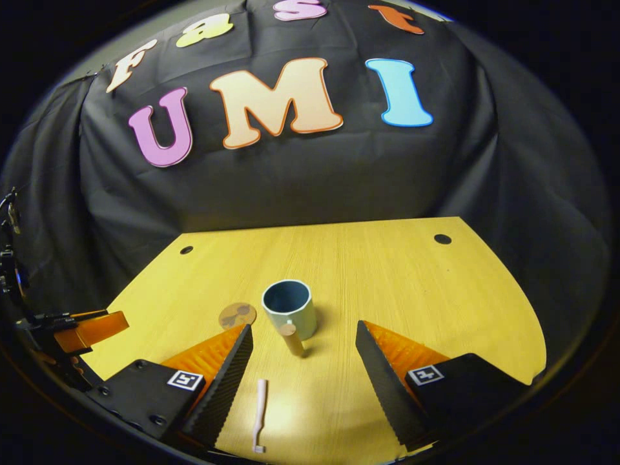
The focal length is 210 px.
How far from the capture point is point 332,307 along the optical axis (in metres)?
0.348

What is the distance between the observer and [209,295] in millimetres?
423

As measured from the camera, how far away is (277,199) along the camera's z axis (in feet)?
2.149

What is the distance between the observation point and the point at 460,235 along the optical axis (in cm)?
46.7

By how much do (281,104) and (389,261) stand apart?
1.860 ft

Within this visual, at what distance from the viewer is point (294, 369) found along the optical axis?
0.240m

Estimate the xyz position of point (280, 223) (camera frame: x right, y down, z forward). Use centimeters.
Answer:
(-10.0, -3.4, 70.1)

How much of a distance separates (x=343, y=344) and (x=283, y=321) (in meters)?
0.109

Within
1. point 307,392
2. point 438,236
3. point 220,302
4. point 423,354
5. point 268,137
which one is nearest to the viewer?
point 423,354

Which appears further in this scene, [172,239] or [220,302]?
[172,239]

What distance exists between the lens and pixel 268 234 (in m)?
0.670

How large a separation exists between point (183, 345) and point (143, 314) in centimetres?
19.2

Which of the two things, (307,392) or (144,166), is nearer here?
(307,392)

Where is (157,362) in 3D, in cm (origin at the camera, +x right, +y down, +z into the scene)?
(-29.0, 28.3, 23.6)

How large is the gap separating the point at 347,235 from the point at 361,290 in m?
0.240

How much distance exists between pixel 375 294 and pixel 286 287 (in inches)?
6.70

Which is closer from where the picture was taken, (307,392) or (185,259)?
(307,392)

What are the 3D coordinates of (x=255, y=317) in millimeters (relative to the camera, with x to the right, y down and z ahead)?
(-101, 180, 348)

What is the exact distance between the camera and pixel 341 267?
0.450 meters

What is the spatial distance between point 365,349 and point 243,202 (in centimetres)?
64.1

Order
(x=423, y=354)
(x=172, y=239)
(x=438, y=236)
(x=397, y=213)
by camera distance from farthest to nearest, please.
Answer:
(x=172, y=239) > (x=397, y=213) > (x=438, y=236) > (x=423, y=354)

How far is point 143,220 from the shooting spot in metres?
0.669

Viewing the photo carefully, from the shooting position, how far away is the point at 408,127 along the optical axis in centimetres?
50.4
